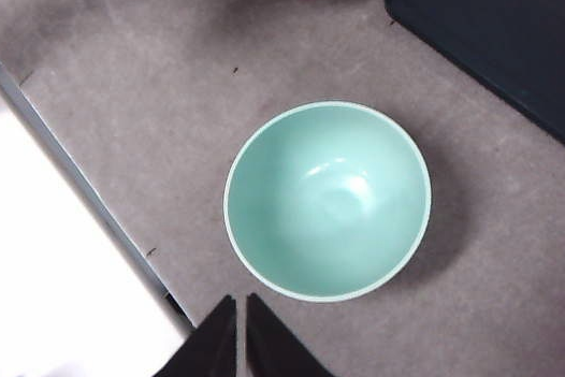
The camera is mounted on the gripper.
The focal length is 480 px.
open gripper how much for the bowl?
~11.1 cm.
distance from camera to the bowl?
~32.7 cm.
